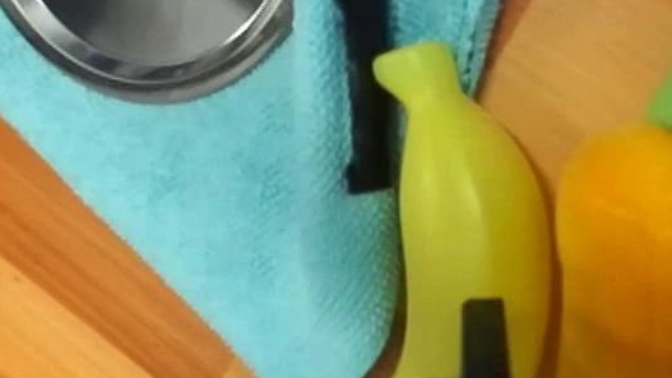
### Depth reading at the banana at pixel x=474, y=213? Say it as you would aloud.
eighteen centimetres

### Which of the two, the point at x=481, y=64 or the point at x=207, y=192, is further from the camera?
the point at x=207, y=192

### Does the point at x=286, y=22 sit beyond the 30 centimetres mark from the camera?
no

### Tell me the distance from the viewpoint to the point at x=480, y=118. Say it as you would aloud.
nineteen centimetres

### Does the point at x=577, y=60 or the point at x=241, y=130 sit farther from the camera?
the point at x=241, y=130

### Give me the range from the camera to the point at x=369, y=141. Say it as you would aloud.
nineteen centimetres

